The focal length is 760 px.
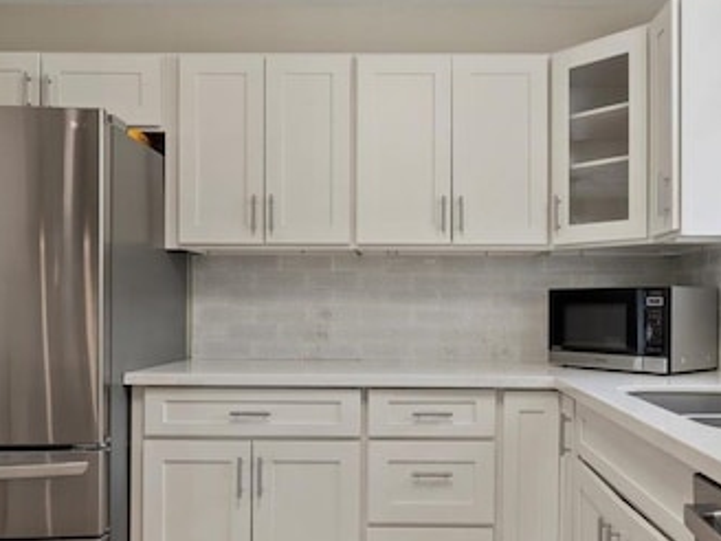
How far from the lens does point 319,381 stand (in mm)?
2591

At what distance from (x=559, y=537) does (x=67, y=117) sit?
211cm

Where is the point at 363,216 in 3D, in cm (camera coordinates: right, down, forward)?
(2, -20, 295)

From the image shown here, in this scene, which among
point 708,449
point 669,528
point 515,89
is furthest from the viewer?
point 515,89

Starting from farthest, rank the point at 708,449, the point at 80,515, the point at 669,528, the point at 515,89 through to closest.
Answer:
the point at 515,89
the point at 80,515
the point at 669,528
the point at 708,449

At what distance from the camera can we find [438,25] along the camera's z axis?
10.7 feet

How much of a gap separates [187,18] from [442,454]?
2.14 m

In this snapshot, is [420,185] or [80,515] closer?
[80,515]

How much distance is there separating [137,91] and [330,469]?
1.64m

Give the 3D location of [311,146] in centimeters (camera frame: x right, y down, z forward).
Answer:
(-18, -48, 298)

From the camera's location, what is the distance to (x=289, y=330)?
128 inches

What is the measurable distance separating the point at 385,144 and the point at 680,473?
1.88m

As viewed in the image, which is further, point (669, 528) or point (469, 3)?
point (469, 3)

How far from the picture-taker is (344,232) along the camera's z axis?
2.96 m

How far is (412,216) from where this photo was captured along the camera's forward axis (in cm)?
294

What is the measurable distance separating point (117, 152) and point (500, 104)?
4.61ft

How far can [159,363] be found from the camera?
9.56 ft

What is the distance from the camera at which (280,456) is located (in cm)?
260

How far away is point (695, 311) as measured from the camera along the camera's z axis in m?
2.54

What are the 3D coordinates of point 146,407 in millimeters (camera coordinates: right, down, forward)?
(-730, 476, 2636)

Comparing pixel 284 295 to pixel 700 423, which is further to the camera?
pixel 284 295

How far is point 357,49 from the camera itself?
3.29m

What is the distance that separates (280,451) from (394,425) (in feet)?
1.33
